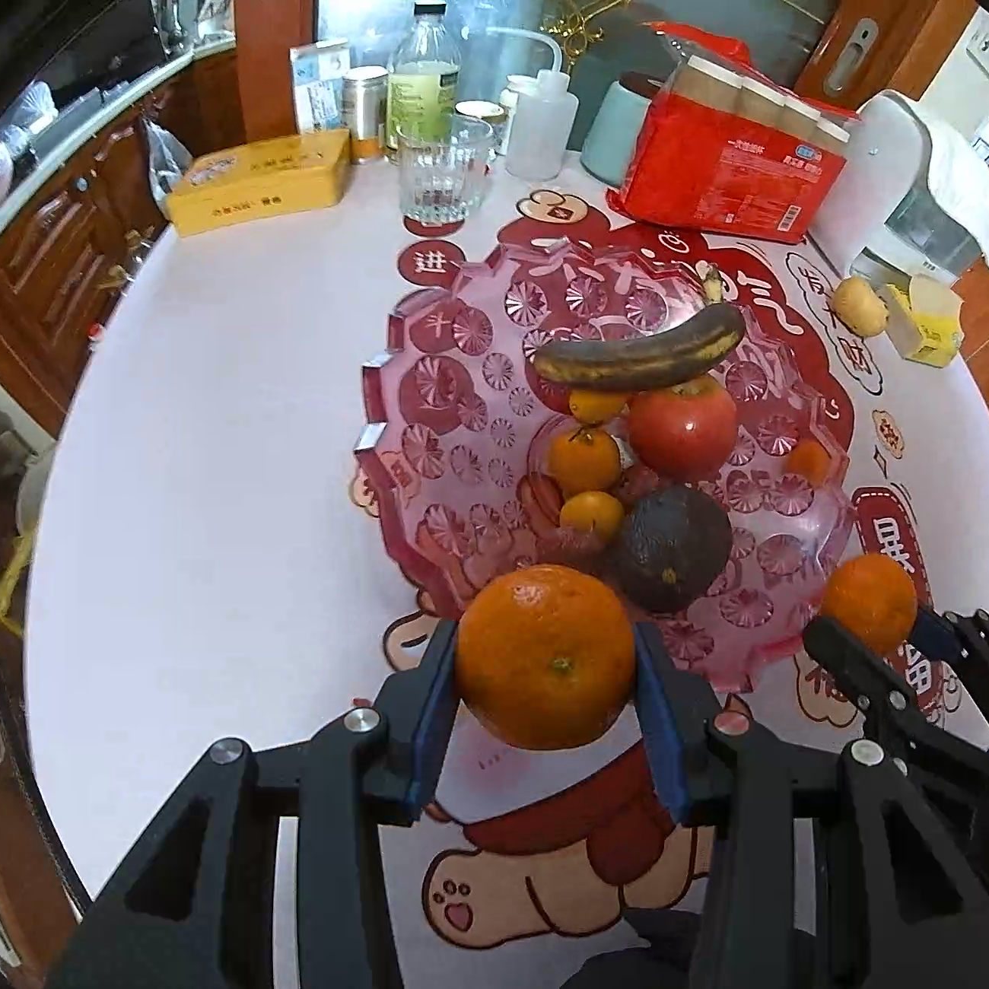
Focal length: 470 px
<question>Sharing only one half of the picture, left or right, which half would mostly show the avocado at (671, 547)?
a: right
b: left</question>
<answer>a</answer>
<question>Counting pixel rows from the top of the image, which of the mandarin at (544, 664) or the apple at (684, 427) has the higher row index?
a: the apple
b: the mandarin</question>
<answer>b</answer>
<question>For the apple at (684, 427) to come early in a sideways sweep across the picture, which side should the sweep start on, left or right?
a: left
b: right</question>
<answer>b</answer>
